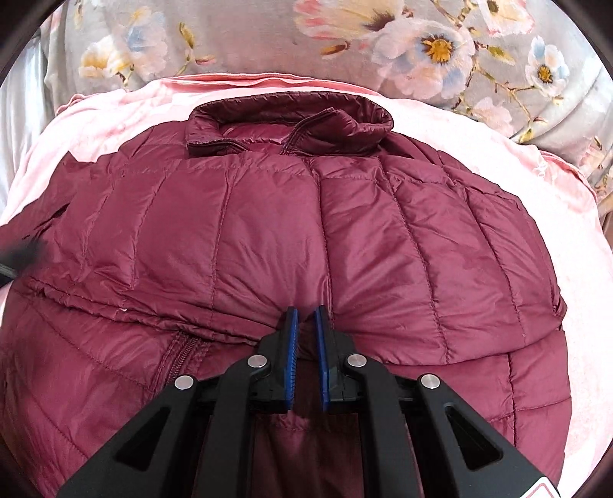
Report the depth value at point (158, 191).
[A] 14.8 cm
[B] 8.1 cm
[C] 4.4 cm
[A]
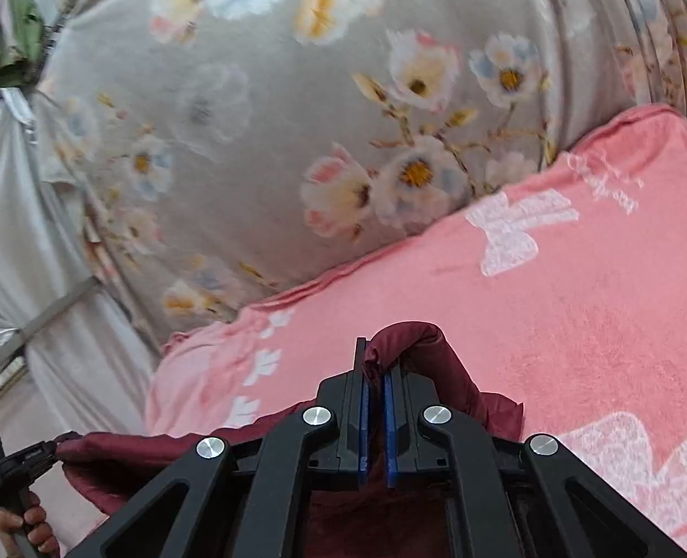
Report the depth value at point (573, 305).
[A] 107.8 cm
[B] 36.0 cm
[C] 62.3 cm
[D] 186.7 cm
[B]
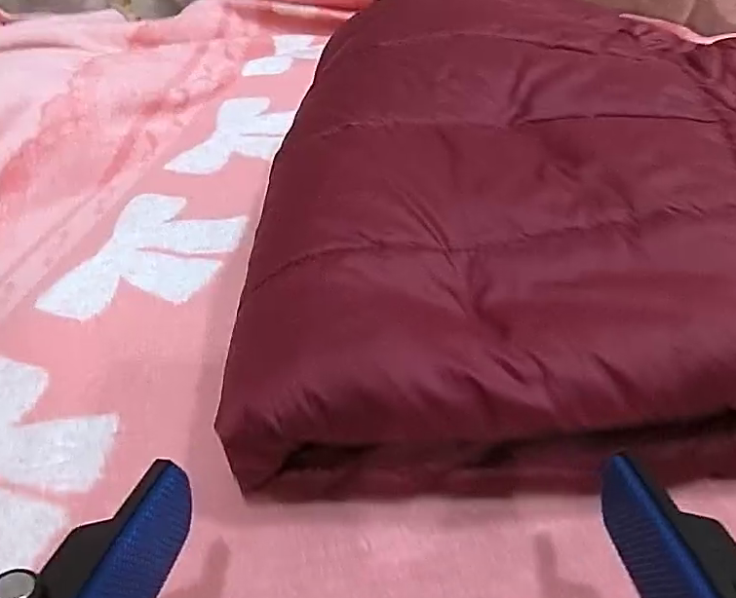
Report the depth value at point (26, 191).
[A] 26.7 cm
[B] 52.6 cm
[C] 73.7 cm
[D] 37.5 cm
[D]
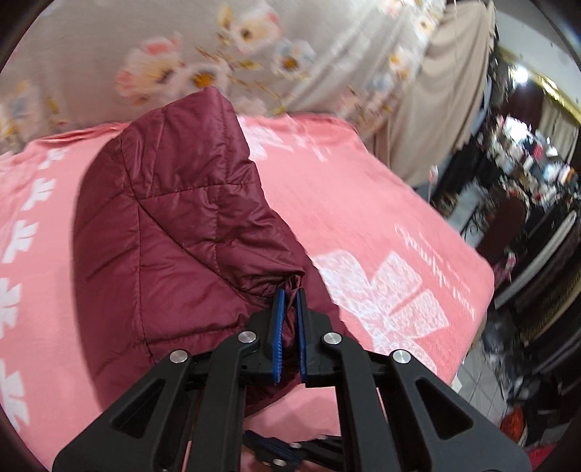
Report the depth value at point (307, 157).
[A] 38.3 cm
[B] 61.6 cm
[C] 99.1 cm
[B]
